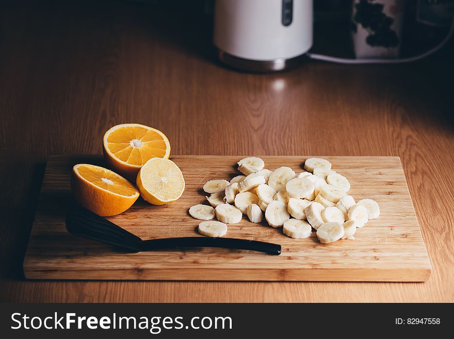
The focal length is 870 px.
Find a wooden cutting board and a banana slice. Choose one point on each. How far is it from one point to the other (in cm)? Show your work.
Wooden cutting board: at (169, 220), depth ≈ 92.8 cm
Banana slice: at (212, 228), depth ≈ 90.5 cm
Gap in the image plane ≈ 4.7 cm
Depth gap = 92.8 - 90.5 = 2.3 cm
Straight-line distance = sqrt(gap in the image plane^2 + depth gap^2) = sqrt(4.7^2 + 2.3^2) = 5.2 cm
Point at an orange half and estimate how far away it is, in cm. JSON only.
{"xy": [133, 147], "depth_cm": 96.8}
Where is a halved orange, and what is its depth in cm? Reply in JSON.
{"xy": [102, 190], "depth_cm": 89.6}
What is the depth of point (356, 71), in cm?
128.6
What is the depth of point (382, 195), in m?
0.97
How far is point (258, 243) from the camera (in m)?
0.88
